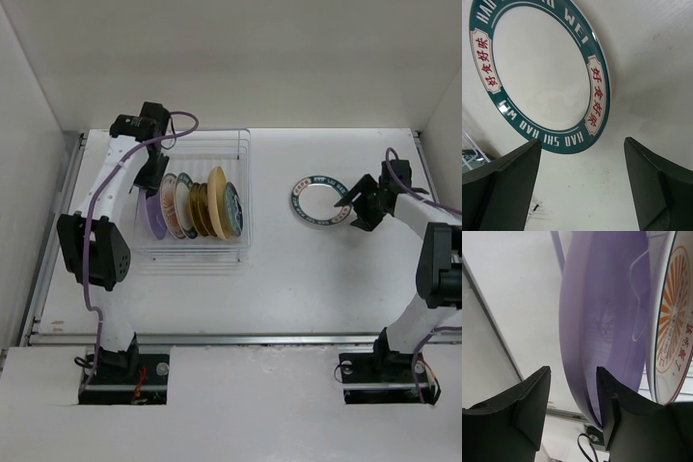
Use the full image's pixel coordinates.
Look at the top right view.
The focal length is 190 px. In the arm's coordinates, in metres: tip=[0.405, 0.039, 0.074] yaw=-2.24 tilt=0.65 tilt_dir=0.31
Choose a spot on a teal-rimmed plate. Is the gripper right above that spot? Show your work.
Teal-rimmed plate: pixel (545, 72)
Where the gripper would land: (601, 123)
Offset right in the image ~ -0.065 m
Offset up in the image ~ 0.037 m
Image right, in the arm's axes = (cos(yaw), sin(yaw)) = (cos(-2.24), sin(-2.24)) = (-0.620, -0.784)
Image up, in the arm's axes = (-sin(yaw), cos(yaw)) = (0.784, -0.620)
Move = offset right * image right + offset up * image up = -0.065 * (-0.620, -0.784) + 0.037 * (0.784, -0.620) = (0.069, 0.028) m
Target = tip + move = (0.405, 0.039) + (0.069, 0.028) = (0.474, 0.067) m
Distance to move = sqrt(0.069**2 + 0.028**2) = 0.074 m
Lined up (within 0.02 m)? 0.074 >= 0.02, so no
